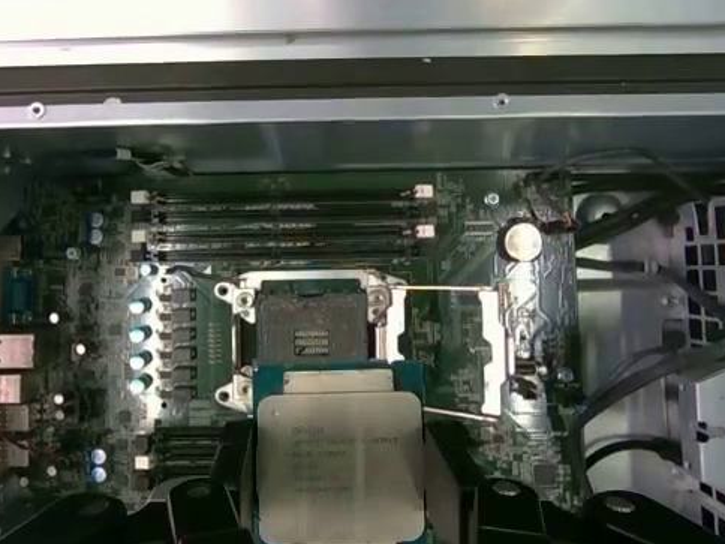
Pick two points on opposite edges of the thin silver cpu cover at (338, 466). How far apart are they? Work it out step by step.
True size ≈ 3.7 cm
Endpoints: (338, 394), (340, 542)
Size in the image = √((340 - 338)² + (542 - 394)²) = 148 px
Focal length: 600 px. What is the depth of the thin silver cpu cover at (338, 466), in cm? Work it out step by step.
Distance from the camera = focal length · true size / size in the image = 600 · 3.7 / 148 = 15.0 cm
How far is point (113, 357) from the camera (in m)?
0.318
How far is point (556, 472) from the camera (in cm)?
31.1
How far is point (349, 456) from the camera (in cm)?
15.2
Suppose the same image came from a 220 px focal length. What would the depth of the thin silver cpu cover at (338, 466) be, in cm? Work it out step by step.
Distance from the camera = focal length · true size / size in the image = 220 · 3.7 / 148 = 5.5 cm
